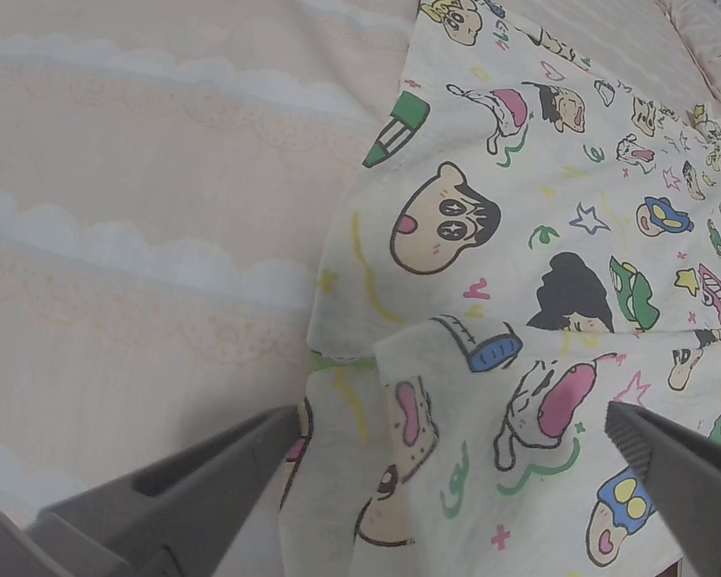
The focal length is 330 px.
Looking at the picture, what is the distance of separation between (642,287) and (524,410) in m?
0.122

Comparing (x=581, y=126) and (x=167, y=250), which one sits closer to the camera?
(x=167, y=250)

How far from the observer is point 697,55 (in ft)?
1.210

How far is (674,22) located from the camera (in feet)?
1.326

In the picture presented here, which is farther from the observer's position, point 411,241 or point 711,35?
point 711,35

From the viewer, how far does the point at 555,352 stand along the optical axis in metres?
0.103

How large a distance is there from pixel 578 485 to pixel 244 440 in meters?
0.112

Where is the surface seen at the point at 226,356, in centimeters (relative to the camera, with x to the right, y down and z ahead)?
(-4.0, 2.1, 10.1)

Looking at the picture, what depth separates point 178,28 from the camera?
12.3 cm

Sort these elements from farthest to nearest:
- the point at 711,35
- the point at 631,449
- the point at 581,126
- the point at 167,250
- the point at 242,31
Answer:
the point at 711,35
the point at 581,126
the point at 242,31
the point at 167,250
the point at 631,449

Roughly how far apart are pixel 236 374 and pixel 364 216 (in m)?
0.064

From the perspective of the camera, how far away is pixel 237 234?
0.111 m

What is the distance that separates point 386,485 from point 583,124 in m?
0.233

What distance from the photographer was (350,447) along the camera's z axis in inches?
3.46

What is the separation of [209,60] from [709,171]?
1.495ft

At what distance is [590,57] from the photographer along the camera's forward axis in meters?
0.210

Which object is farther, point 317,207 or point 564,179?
point 564,179

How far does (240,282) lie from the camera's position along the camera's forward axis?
0.107 m

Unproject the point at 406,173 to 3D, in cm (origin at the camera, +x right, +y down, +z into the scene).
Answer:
(1.6, -4.2, 11.8)

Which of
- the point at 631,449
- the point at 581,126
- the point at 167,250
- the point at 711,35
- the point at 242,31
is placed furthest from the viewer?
the point at 711,35

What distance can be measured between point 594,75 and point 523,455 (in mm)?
279

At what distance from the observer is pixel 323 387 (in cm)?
9.6

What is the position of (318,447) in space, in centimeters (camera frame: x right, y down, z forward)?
(-1.3, 4.2, 8.9)
